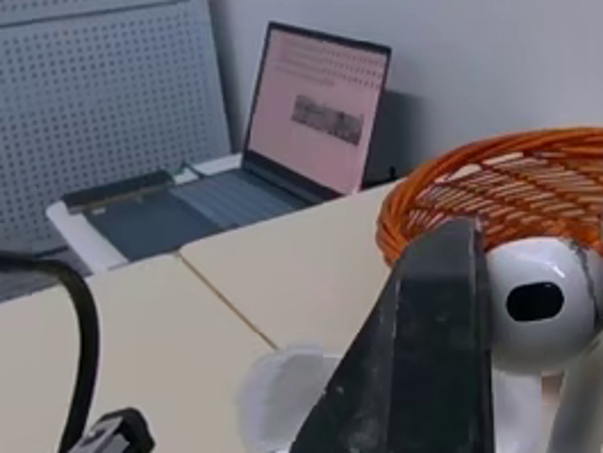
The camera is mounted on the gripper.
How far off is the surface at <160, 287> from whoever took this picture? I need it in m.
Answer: 0.722 metres.
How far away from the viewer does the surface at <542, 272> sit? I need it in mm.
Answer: 96 millimetres.
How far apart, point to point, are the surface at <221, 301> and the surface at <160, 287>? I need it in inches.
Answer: 2.4 inches.
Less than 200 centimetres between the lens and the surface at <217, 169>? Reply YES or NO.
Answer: YES.
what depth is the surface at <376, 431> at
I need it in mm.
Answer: 66 millimetres.
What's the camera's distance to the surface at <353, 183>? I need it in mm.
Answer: 1089 millimetres.
